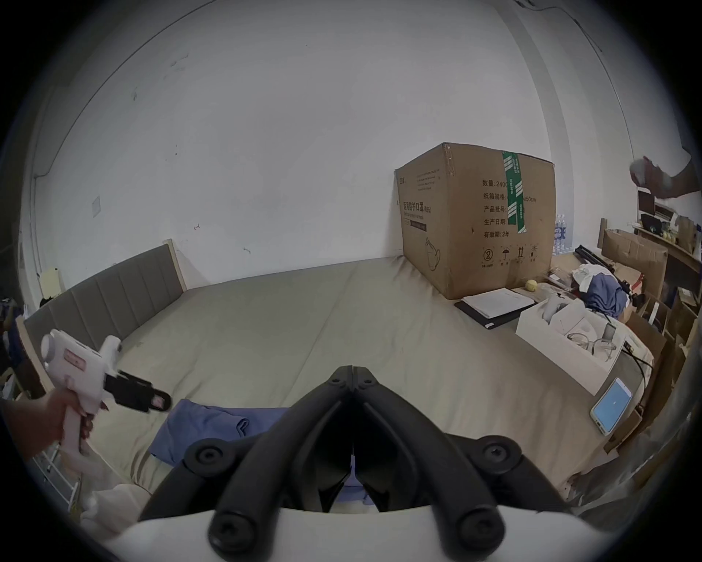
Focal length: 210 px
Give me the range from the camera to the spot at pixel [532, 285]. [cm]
57.6
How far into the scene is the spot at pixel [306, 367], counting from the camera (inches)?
17.0
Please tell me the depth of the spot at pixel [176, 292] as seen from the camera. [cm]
107.6
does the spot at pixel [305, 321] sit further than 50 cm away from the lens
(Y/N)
Y.
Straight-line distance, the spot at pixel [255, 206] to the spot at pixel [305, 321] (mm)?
817
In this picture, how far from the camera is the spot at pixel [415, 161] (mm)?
727
